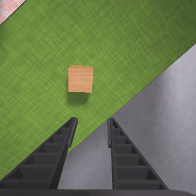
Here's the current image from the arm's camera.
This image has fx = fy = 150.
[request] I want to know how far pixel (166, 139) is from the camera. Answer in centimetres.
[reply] 116.5 centimeters
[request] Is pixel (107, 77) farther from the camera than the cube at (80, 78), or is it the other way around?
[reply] pixel (107, 77)
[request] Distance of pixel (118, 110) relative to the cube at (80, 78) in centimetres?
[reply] 83.4 centimeters
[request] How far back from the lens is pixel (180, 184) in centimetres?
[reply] 135.0 centimeters
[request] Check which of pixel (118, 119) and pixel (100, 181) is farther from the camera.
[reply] pixel (100, 181)
